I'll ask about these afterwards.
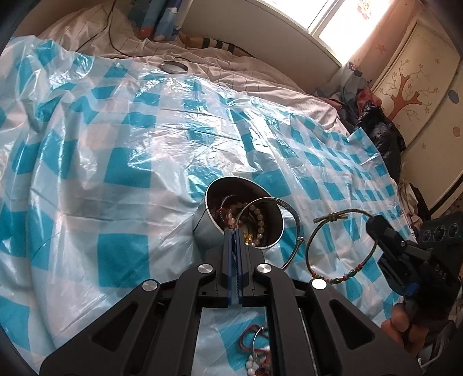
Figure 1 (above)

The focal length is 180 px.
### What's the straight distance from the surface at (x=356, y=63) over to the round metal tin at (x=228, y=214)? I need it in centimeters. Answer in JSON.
{"result_cm": 141.3}

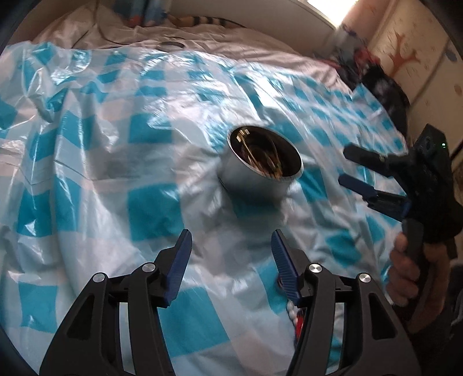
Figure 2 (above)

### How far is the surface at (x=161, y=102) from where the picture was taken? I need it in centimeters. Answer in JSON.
{"result_cm": 23.5}

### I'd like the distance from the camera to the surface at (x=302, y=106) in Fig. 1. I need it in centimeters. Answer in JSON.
{"result_cm": 71.5}

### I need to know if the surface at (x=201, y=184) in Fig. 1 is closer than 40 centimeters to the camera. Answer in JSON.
{"result": true}

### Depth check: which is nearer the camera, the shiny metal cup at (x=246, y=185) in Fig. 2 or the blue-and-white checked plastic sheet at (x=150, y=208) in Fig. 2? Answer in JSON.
{"result": "blue-and-white checked plastic sheet"}

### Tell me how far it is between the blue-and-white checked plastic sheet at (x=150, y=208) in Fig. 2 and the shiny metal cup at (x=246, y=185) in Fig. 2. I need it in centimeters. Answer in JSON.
{"result_cm": 10.1}

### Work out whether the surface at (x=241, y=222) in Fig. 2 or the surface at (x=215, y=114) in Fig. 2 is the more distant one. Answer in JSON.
{"result": "surface at (x=215, y=114) in Fig. 2"}

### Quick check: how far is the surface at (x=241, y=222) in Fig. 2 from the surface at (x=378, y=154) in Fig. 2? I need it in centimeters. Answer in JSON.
{"result_cm": 15.3}

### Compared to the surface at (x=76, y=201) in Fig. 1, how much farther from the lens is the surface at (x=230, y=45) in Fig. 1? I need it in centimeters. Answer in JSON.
{"result_cm": 61.0}

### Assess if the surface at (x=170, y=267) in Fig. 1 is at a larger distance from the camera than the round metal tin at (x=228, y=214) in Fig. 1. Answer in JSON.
{"result": false}

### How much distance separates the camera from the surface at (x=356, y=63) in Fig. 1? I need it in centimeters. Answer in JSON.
{"result_cm": 78.8}

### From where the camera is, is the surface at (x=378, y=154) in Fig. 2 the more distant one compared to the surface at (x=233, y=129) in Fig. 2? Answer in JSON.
{"result": false}

